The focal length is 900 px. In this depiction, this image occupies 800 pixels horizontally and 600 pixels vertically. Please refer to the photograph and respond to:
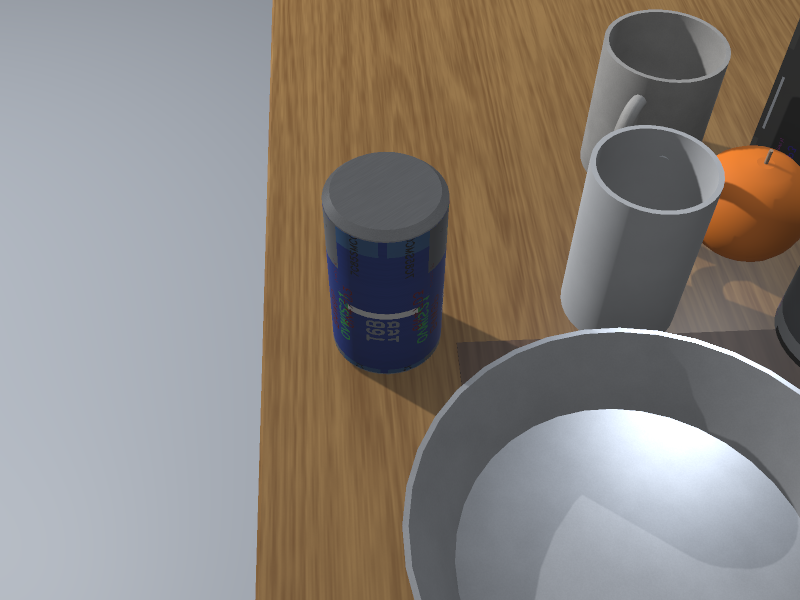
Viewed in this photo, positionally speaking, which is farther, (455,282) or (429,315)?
(455,282)

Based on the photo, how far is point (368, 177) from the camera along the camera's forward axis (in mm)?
465

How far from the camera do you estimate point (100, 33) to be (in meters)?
2.304

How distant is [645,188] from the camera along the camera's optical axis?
1.762 feet

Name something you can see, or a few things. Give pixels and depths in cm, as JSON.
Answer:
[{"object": "mug", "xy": [658, 56], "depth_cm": 63.1}]

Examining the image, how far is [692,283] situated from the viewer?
0.581 metres

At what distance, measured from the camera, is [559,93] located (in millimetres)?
706

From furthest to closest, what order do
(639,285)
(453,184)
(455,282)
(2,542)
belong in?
(2,542) > (453,184) > (455,282) > (639,285)

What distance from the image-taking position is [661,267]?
0.492 meters

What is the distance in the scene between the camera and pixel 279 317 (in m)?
0.561

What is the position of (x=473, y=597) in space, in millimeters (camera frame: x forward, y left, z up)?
(443, -36, -147)

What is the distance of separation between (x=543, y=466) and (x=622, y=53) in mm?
306

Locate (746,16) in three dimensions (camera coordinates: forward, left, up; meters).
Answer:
(0.776, -0.300, 0.245)

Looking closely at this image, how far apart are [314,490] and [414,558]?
89mm

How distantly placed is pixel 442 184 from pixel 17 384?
1.367 m

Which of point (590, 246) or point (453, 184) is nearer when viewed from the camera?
point (590, 246)

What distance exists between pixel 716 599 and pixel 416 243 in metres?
0.230

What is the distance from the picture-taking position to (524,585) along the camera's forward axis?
17.58 inches
